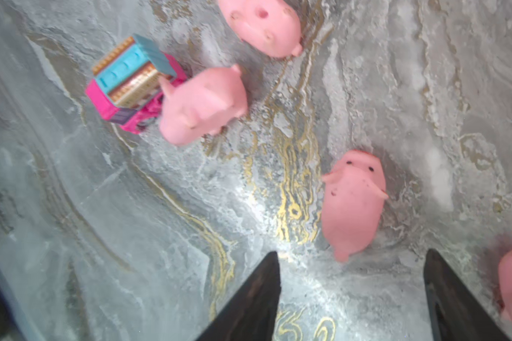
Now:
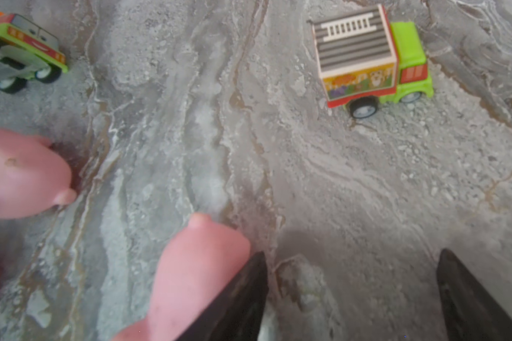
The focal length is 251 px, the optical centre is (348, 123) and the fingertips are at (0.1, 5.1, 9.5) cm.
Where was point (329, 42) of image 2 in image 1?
out of view
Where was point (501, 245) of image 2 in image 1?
out of view
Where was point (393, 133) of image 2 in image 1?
out of view
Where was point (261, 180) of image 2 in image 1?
[453, 74]
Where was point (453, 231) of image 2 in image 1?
out of view
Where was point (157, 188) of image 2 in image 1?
[367, 61]
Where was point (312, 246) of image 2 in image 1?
[489, 129]
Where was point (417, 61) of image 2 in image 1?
out of view
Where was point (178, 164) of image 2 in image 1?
[383, 46]
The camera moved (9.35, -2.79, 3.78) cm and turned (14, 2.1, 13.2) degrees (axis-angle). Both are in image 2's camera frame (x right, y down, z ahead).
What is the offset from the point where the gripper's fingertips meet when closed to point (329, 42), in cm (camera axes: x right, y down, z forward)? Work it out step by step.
In image 1: out of view, so can't triangulate
Depth ≈ 9.4 cm
Right of the camera ≈ -0.7 cm
Down from the camera ≈ -2.8 cm
Offset = (right, down, depth) - fingertips = (-0.7, -2.8, 9.4) - (0.1, 5.1, 9.5) = (-0.8, -7.9, -0.1) cm
Between the fingers? no
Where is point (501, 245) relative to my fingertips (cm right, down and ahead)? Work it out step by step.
In image 1: out of view, so can't triangulate
Depth ≈ 9.9 cm
Right of the camera ≈ 6.1 cm
Down from the camera ≈ 4.5 cm
Offset = (right, down, depth) - fingertips = (6.1, 4.5, 9.9) - (0.1, 5.1, 9.5) = (6.0, -0.6, 0.4) cm
Between the fingers? no
